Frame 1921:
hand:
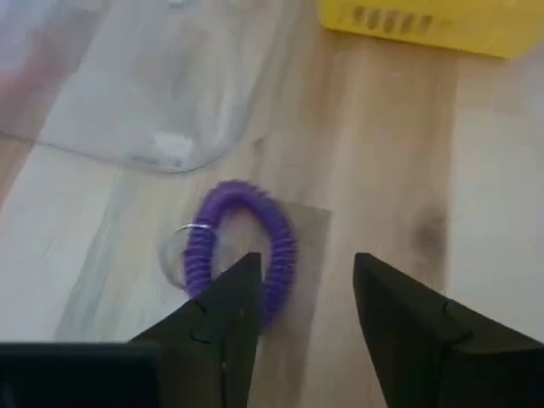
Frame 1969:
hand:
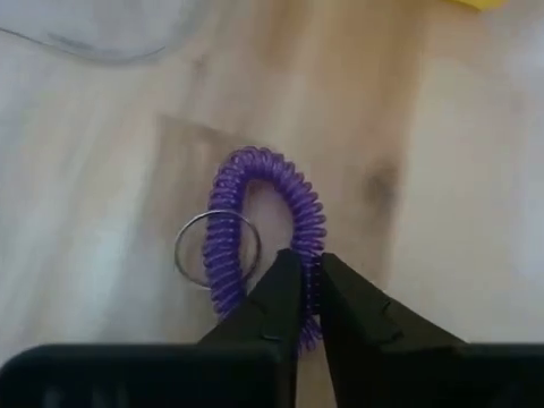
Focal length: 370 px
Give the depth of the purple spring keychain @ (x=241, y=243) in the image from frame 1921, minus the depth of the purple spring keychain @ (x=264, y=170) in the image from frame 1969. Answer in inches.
1.0 inches
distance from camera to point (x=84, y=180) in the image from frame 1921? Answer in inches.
6.0 inches
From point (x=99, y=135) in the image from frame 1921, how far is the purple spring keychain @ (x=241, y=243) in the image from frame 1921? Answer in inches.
3.2 inches
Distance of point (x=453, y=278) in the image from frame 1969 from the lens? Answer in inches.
4.7 inches
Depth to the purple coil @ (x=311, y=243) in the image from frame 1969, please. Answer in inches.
4.3 inches
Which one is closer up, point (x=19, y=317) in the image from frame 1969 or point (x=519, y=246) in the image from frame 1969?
point (x=19, y=317) in the image from frame 1969
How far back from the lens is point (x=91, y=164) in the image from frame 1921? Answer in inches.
6.1 inches
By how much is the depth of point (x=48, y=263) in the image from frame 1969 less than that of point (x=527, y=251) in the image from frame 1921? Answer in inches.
1.1 inches
